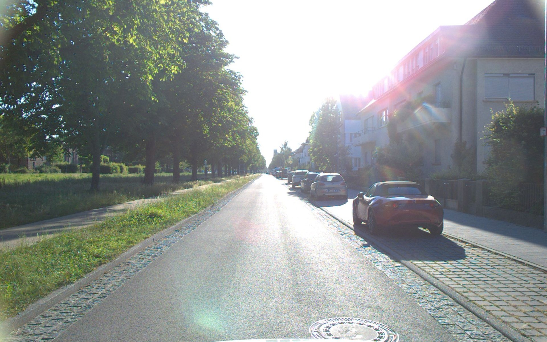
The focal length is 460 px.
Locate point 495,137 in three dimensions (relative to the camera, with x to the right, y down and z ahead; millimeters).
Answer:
(6205, -839, 13119)

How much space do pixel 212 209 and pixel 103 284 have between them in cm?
1274

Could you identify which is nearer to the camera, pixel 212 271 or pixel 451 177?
pixel 212 271

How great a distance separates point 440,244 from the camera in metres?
9.56

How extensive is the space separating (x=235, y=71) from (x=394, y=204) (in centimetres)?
2161

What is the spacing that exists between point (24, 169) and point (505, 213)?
77270 mm

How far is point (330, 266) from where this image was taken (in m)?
7.48

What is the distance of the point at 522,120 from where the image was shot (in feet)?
41.1

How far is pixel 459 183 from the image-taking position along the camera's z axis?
1657 centimetres

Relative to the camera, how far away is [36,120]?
816 inches

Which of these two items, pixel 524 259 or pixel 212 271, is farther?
pixel 524 259

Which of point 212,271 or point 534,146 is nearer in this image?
point 212,271

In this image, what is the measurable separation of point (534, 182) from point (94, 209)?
46.0 feet

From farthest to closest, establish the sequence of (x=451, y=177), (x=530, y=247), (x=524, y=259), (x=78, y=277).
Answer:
1. (x=451, y=177)
2. (x=530, y=247)
3. (x=524, y=259)
4. (x=78, y=277)

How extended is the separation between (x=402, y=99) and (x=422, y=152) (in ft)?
28.7

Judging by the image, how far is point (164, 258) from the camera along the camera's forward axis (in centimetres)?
833

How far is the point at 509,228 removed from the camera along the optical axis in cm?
1138

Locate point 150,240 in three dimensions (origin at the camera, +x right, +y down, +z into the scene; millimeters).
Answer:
(-2751, 1494, 9948)

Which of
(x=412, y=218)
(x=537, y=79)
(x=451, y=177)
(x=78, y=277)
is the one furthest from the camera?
(x=537, y=79)

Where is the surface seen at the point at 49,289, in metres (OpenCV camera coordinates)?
(-2.88, 1.46, 5.80)

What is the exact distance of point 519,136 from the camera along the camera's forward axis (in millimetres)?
12607

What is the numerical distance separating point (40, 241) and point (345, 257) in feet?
20.6

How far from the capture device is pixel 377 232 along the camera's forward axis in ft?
36.5
